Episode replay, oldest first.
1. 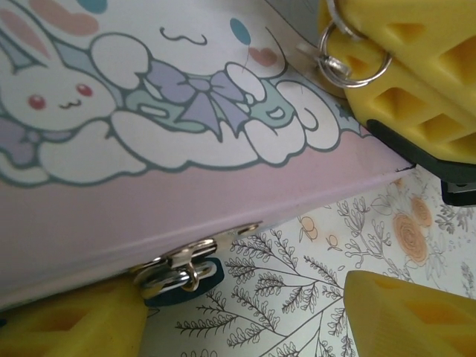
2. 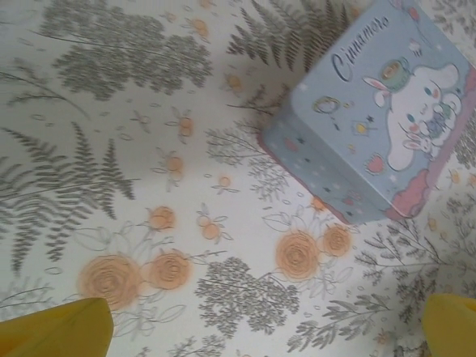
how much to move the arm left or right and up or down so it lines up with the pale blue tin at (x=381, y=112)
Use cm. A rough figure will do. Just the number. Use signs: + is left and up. -9, 2
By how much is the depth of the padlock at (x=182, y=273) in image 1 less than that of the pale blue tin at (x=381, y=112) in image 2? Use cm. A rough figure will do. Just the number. 16
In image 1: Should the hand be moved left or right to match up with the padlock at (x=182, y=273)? left
